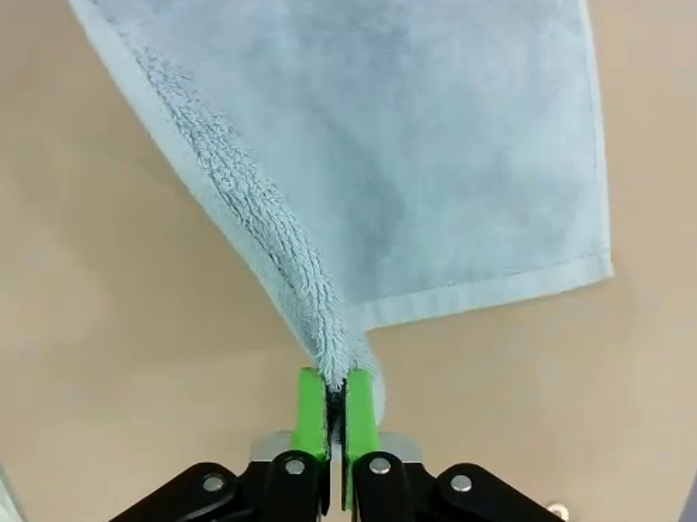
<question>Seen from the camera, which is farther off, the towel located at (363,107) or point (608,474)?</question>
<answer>Point (608,474).</answer>
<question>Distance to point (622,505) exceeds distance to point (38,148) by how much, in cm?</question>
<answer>13.6 centimeters.</answer>
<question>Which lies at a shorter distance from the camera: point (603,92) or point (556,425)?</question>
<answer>Point (603,92).</answer>
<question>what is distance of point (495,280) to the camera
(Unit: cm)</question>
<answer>29.9 centimeters.</answer>
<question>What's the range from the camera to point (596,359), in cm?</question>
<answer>32.7 centimeters.</answer>
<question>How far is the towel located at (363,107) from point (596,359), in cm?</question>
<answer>23.3 centimeters.</answer>
